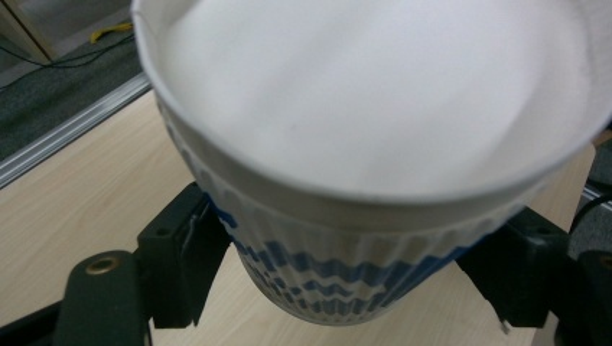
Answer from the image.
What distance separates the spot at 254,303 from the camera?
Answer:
Its depth is about 34.4 cm.
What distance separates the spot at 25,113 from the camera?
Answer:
Its depth is about 121.4 cm.
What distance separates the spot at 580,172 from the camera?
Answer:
Its depth is about 46.5 cm.
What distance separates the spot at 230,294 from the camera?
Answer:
Its depth is about 34.6 cm.
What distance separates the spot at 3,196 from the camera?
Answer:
Its depth is about 38.4 cm.
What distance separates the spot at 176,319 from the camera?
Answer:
Its depth is about 7.1 cm.
